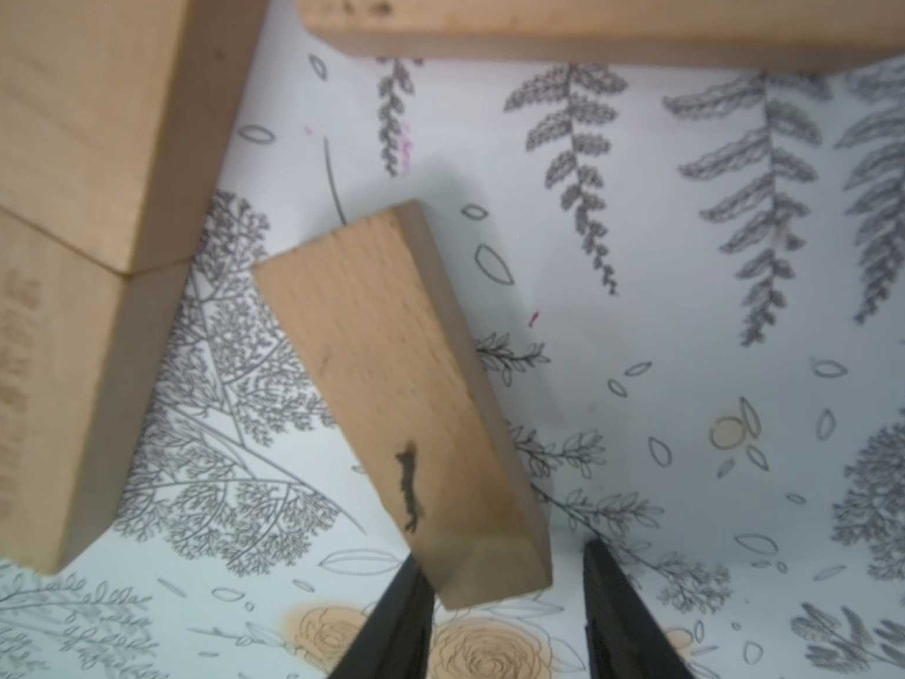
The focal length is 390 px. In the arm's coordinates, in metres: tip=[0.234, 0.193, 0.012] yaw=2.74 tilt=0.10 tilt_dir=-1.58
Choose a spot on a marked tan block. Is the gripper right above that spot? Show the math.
Marked tan block: at (366, 289)
Going straight down, the gripper lands at: (506, 553)
Offset right in the picture ≈ -0.021 m
Offset up in the picture ≈ 0.066 m
Picture right, in the arm's axes = (cos(yaw), sin(yaw)) = (cos(2.74), sin(2.74)) = (-0.920, 0.391)
Picture up, in the arm's axes = (-sin(yaw), cos(yaw)) = (-0.391, -0.920)
Move = offset right × picture right + offset up × picture up = -0.021 × (-0.920, 0.391) + 0.066 × (-0.391, -0.920) = (-0.006, -0.069) m
New position = tip + move = (0.234, 0.193) + (-0.006, -0.069) = (0.228, 0.124) m
Distance to move = √((-0.006)² + (-0.069)²) = 0.069 m
Lined up (within 0.02 m)? 0.069 ≥ 0.02, so no
